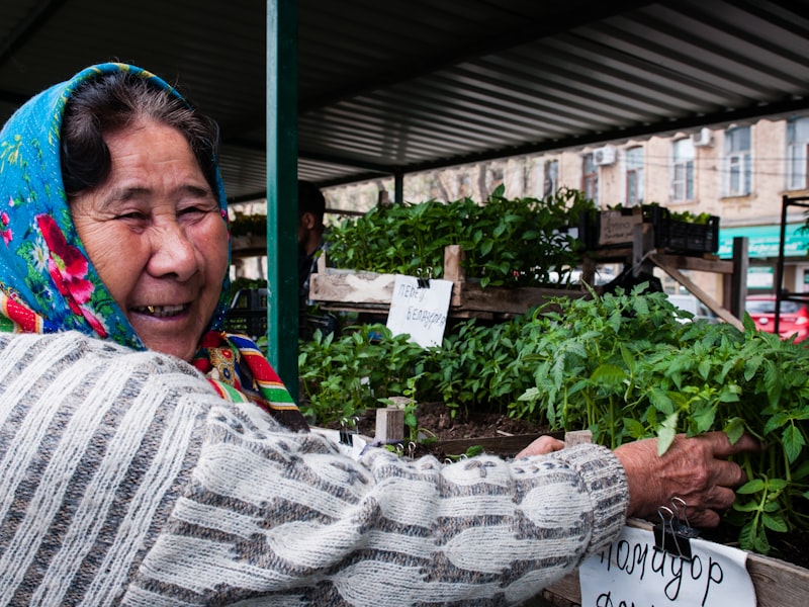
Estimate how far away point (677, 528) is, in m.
1.32
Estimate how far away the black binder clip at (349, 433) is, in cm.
203.9
